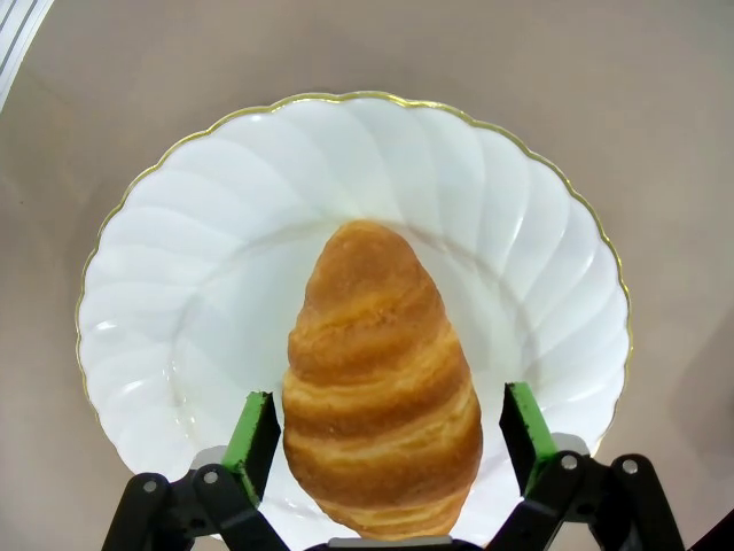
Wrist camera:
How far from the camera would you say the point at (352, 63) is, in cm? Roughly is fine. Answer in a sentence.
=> The range from the camera to the point at (352, 63) is 12 cm.
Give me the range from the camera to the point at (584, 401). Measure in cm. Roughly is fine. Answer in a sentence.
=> Measured from the camera, the point at (584, 401) is 15 cm away.
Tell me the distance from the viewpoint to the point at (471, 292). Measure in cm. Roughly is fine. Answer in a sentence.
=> The point at (471, 292) lies at roughly 14 cm from the camera.
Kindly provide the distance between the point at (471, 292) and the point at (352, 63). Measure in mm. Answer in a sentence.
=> The direct distance between the point at (471, 292) and the point at (352, 63) works out to 85 mm.
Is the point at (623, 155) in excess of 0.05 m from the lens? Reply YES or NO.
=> YES
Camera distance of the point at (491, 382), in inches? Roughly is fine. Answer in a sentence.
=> Along the camera's viewing axis, the point at (491, 382) is 6 in out.
